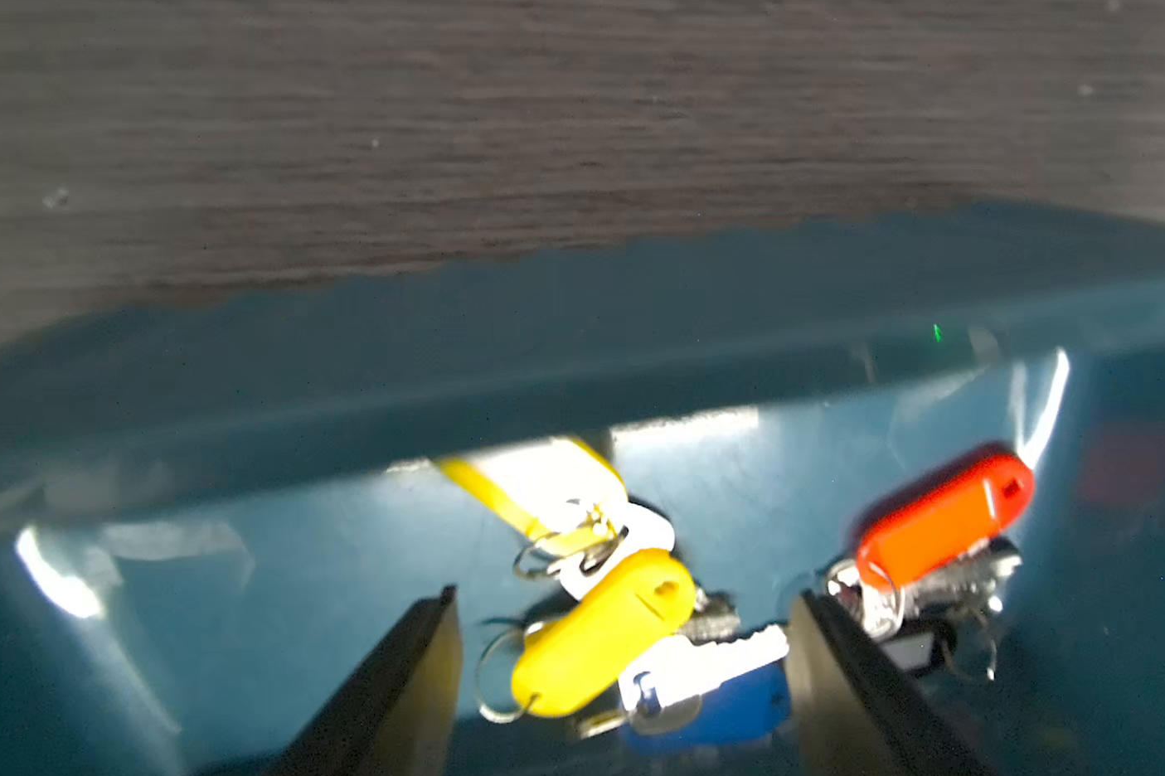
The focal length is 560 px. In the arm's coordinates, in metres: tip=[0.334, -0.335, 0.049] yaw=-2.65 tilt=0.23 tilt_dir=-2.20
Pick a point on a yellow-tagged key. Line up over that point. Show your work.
Yellow-tagged key: at (575, 658)
Spot straight below the gripper: (586, 524)
Offset right in the picture ≈ -0.004 m
Offset up in the picture ≈ -0.029 m
Picture right, in the arm's axes = (cos(yaw), sin(yaw)) = (cos(-2.65), sin(-2.65)) = (-0.882, -0.472)
Picture up, in the arm's axes = (-sin(yaw), cos(yaw)) = (0.472, -0.882)
Move = offset right · picture right + offset up · picture up = -0.004 · (-0.882, -0.472) + (-0.029) · (0.472, -0.882) = (-0.010, 0.027) m
New position = tip + move = (0.334, -0.335) + (-0.010, 0.027) = (0.324, -0.308) m
Length of the move = √((-0.010)² + 0.027²) = 0.029 m
Lined up to begin with (within 0.02 m)? 0.029 ≥ 0.02, so no
